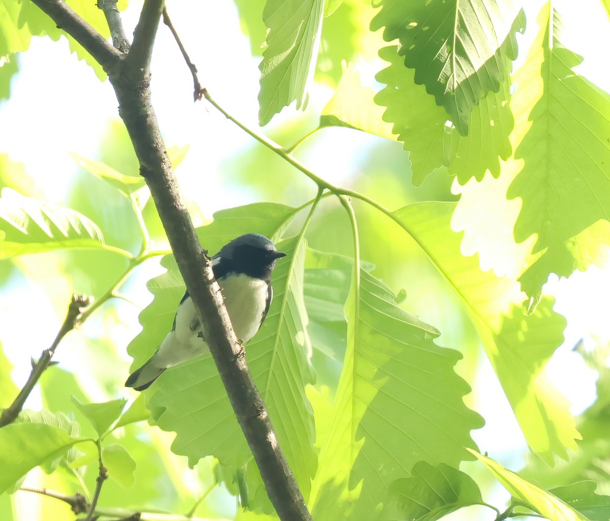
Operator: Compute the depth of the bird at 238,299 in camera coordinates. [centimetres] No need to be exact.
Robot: 59
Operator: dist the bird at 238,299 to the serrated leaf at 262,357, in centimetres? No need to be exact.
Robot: 12
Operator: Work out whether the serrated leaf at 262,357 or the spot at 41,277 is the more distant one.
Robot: spot at 41,277
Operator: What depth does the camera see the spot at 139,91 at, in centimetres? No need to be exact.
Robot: 38
